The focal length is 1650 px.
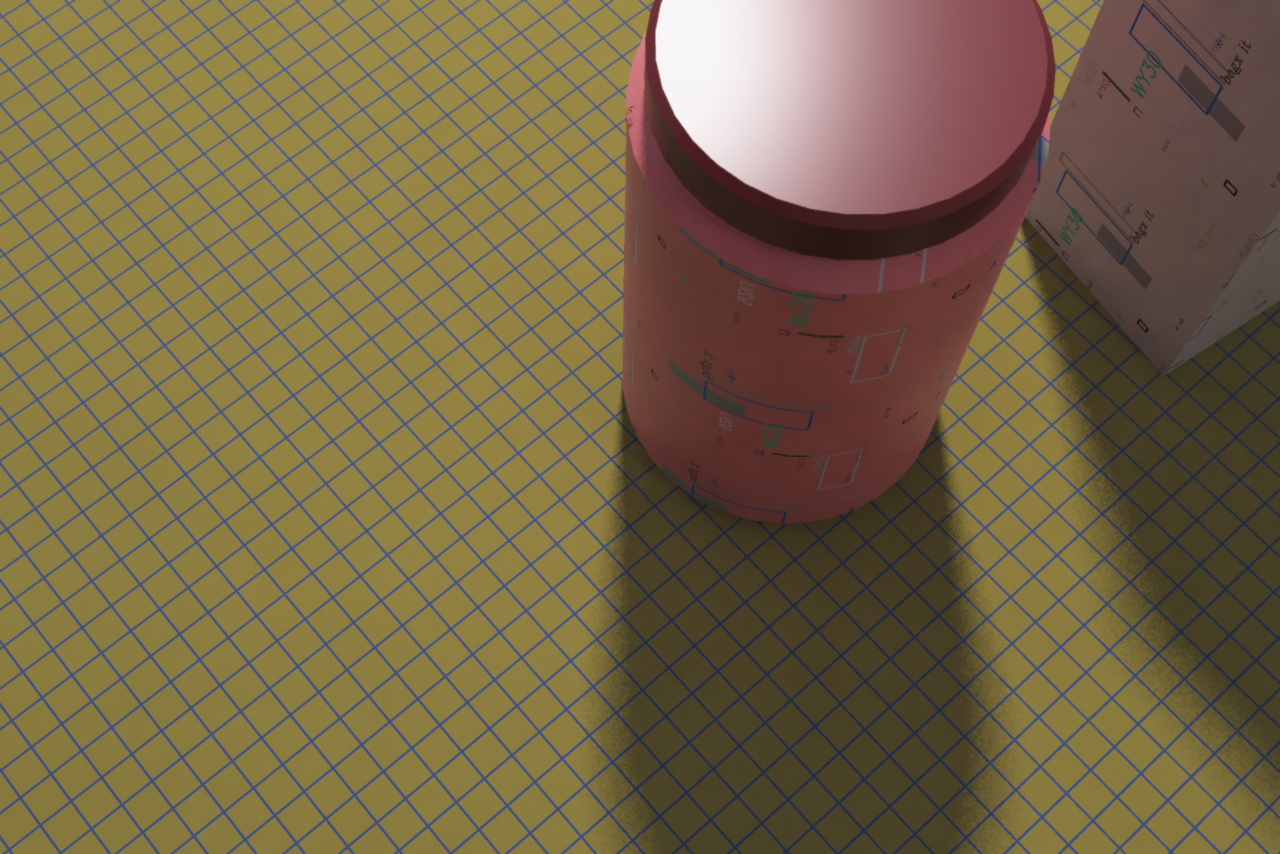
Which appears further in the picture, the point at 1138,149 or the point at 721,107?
the point at 1138,149

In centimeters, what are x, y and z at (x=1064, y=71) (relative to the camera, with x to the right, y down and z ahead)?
(12.7, -10.6, 49.2)

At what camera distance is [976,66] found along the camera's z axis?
31.0cm

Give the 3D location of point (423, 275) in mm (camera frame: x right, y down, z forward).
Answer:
(-60, -42, 460)

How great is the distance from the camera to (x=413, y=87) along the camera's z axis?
1.594 feet

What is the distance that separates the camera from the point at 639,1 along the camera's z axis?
50.0 centimetres

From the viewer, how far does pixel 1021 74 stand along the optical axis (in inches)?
12.20

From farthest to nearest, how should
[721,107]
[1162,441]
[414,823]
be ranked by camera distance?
[1162,441] → [414,823] → [721,107]

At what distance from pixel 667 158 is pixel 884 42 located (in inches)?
1.83

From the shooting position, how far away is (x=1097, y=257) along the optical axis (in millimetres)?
448

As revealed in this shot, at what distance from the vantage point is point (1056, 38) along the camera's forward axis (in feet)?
1.630

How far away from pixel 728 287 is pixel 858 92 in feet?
0.148

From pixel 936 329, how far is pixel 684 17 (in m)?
0.082

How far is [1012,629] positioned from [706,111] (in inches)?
7.09

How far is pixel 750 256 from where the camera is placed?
31.3cm

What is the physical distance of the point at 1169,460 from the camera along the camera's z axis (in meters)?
0.441

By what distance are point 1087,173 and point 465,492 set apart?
183 millimetres

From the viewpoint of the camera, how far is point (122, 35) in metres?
0.492

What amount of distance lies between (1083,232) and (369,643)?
219mm

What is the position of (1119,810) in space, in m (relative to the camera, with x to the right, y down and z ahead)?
(0.117, 0.094, 0.403)

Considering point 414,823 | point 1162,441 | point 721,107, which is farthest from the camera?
point 1162,441

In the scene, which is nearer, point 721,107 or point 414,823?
point 721,107
